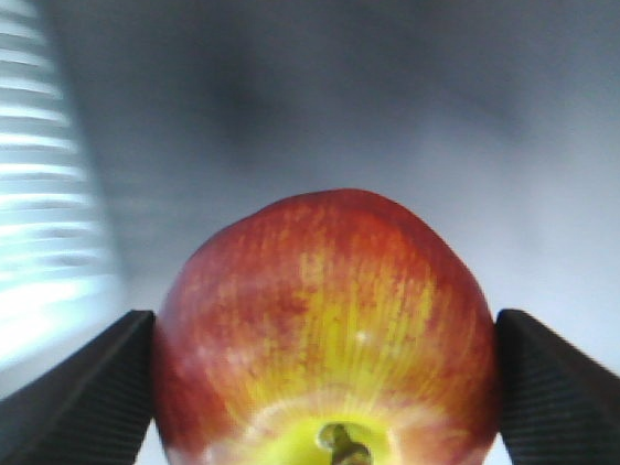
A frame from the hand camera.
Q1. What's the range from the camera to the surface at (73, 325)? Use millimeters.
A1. 248 millimeters

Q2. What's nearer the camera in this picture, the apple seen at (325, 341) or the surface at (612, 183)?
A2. the apple seen at (325, 341)

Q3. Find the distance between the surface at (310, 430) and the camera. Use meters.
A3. 0.099 meters

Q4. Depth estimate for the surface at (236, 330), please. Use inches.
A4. 3.8 inches

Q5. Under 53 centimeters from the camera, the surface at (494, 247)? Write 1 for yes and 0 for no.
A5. 1

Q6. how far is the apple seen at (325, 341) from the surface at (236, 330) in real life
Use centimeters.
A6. 1.6 centimeters

